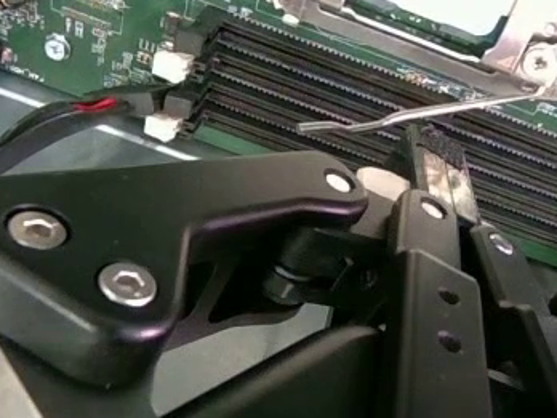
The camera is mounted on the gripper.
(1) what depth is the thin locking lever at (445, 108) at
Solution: The thin locking lever at (445, 108) is at a depth of 7.1 inches.
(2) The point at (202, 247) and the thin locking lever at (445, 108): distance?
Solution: The segment joining the point at (202, 247) and the thin locking lever at (445, 108) has a length of 4.3 inches.
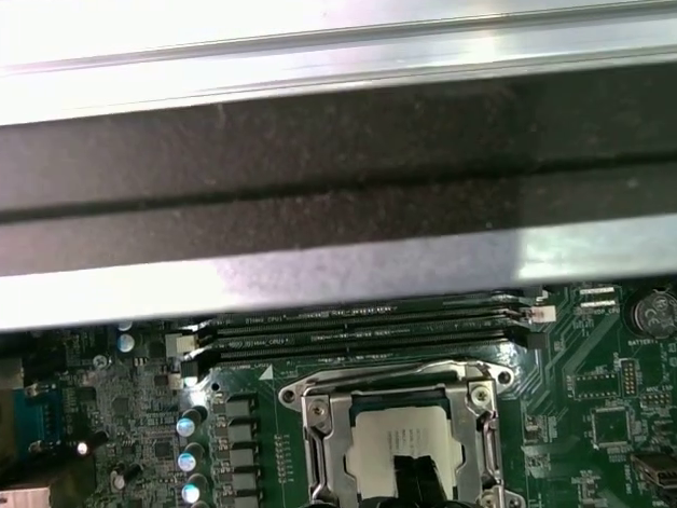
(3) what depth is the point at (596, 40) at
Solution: The point at (596, 40) is at a depth of 8.1 inches.
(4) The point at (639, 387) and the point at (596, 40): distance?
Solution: The segment joining the point at (639, 387) and the point at (596, 40) has a length of 6.5 inches.
